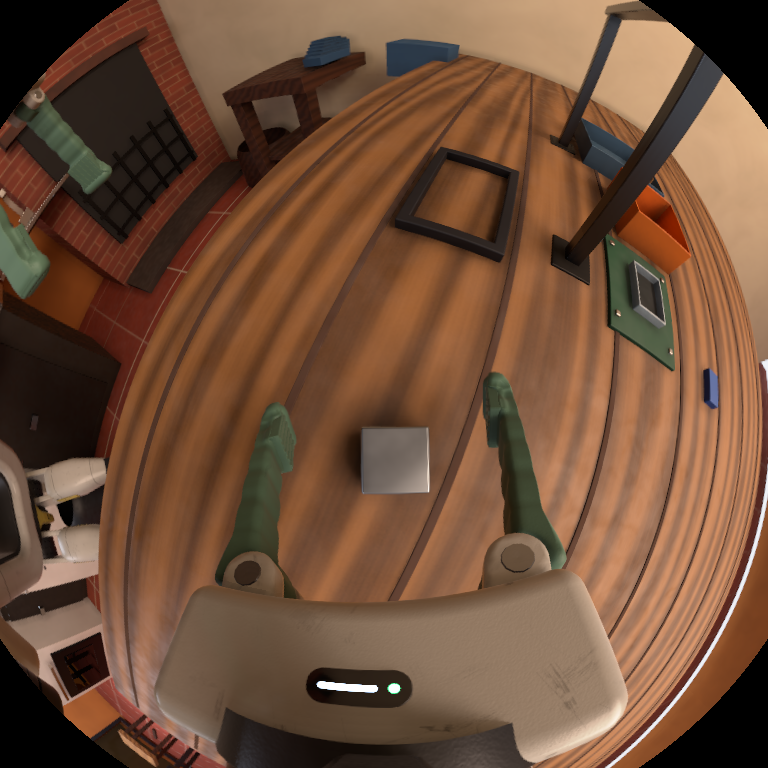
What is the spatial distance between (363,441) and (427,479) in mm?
49

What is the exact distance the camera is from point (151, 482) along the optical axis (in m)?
0.204

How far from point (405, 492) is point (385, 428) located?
4.5 cm

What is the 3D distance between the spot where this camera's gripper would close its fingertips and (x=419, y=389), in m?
0.052

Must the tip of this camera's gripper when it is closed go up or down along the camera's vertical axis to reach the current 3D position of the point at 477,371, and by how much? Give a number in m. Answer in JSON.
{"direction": "up", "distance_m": 0.027}

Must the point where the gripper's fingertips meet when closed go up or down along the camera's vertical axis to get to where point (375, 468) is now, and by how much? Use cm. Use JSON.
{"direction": "down", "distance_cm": 3.9}

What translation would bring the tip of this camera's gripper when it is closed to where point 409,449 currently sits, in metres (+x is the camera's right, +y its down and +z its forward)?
(0.016, 0.027, 0.003)

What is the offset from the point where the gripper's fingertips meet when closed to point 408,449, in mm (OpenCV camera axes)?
(16, 27, 3)

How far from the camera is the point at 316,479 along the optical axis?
0.671 ft

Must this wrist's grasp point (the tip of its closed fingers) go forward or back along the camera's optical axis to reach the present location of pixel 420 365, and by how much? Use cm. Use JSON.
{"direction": "forward", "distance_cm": 4.7}

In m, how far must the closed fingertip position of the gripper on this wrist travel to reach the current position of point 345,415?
0.051

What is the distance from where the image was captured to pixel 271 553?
0.278ft

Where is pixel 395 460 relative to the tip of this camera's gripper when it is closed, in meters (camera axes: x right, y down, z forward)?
(0.007, 0.034, 0.002)

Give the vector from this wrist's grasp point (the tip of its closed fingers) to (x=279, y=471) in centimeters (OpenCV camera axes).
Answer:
(-5.6, 3.0, -4.0)

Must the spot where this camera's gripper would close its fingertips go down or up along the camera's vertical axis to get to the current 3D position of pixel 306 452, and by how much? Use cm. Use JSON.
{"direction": "down", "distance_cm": 3.8}

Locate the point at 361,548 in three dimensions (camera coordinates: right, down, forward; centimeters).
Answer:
(-1.8, 12.9, 19.1)

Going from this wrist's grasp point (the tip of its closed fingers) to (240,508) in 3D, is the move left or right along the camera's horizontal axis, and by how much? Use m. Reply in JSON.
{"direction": "left", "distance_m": 0.057}

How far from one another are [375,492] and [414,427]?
0.051m

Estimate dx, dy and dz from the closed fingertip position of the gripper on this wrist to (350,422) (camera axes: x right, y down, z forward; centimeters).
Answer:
(-2.7, 1.4, 3.8)

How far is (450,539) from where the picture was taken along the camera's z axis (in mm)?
191
